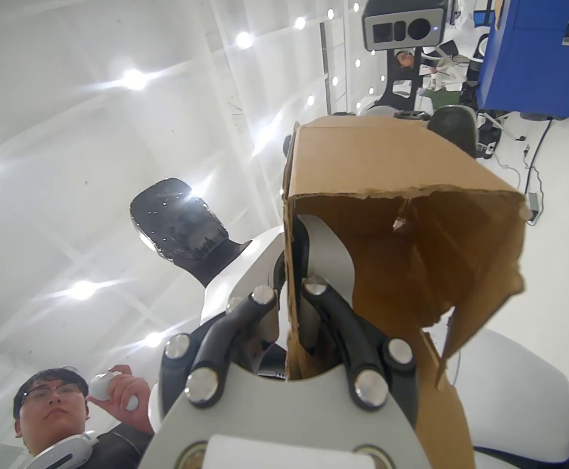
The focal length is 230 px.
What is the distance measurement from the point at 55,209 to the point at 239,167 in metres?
2.83

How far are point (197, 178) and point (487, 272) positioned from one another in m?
4.19

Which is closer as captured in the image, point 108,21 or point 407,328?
point 407,328

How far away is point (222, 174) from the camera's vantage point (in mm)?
4131

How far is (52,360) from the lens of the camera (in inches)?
119.48

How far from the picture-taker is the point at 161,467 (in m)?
0.04

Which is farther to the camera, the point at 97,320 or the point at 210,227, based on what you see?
the point at 97,320

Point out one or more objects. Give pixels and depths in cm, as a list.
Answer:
- carton [377, 161]: 8.9 cm

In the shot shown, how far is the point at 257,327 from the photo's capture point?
0.259 ft

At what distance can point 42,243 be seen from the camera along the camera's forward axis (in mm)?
2792

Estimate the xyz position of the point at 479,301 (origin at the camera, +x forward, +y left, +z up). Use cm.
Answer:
(9.4, -8.2, -2.8)

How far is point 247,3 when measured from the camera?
369.5 cm

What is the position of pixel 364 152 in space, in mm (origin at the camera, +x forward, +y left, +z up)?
(96, -35, 35)

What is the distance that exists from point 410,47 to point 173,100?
4101mm

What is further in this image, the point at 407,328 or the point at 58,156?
the point at 58,156

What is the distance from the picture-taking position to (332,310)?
0.08 meters

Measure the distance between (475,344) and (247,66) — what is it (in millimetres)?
4953

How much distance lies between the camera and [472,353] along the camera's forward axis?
1.183ft
